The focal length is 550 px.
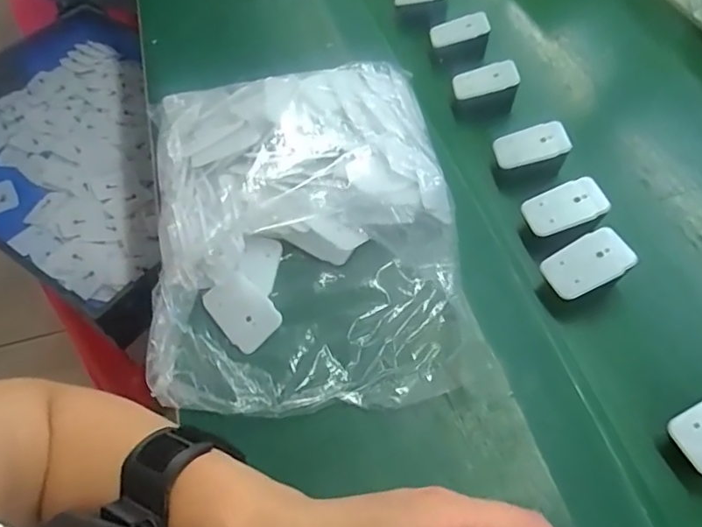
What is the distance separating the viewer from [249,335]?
1.478 ft

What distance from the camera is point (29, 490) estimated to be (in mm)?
288

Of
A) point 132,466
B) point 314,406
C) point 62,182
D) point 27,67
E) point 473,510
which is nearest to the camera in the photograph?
point 473,510

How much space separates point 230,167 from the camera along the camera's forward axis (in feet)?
1.66

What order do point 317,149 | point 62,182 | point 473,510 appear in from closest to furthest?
1. point 473,510
2. point 317,149
3. point 62,182

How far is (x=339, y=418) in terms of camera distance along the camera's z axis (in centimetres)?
41.9

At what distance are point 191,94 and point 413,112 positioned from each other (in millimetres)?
226

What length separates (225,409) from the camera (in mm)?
410

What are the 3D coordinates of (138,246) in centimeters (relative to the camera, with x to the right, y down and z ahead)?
(-30.2, -2.4, 78.6)

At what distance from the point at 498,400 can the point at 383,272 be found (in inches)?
5.49

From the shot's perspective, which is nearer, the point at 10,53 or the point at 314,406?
the point at 314,406

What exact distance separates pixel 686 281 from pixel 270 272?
1.193 feet

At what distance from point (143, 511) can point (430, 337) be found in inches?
9.69

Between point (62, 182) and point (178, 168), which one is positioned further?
point (62, 182)

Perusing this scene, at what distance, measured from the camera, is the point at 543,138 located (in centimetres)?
53.0

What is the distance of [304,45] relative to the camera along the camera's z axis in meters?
0.80

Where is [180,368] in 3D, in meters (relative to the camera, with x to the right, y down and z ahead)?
(-0.131, 0.080, 0.424)

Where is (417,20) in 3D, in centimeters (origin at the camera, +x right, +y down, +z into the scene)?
(8.4, -30.8, 69.9)

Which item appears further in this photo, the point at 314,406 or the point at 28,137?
the point at 28,137

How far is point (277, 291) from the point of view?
47.7 centimetres

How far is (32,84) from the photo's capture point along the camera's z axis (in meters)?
0.98

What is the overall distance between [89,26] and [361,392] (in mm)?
958

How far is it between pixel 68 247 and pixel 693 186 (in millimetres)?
783
